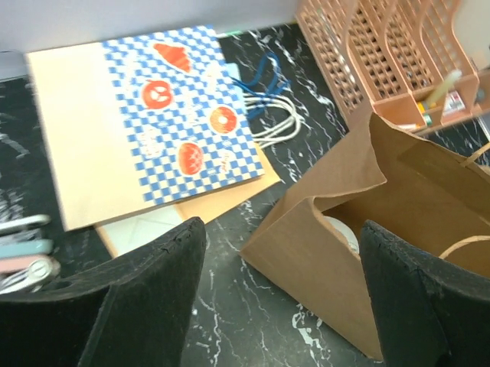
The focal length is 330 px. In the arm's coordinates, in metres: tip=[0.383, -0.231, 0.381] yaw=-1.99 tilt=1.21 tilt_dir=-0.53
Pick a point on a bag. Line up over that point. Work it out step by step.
Bag: at (356, 176)
Going straight down, the gripper lands at: (217, 272)
Error right in the picture ≈ 0.081 m
Error up in the picture ≈ 0.059 m
Picture right, in the arm's axes = (cos(yaw), sin(yaw)) = (cos(-1.99), sin(-1.99)) = (-0.407, -0.913)
Picture up, in the arm's axes = (-sin(yaw), cos(yaw)) = (0.913, -0.407)
Move = error right × picture right + error up × picture up = 0.081 × (-0.407, -0.913) + 0.059 × (0.913, -0.407) = (0.021, -0.098) m
New position = tip + move = (0.383, -0.231) + (0.021, -0.098) = (0.404, -0.329) m
Length of the move = √(0.021² + (-0.098)²) = 0.100 m
Already lined up (within 0.02 m)? 0.100 ≥ 0.02, so no
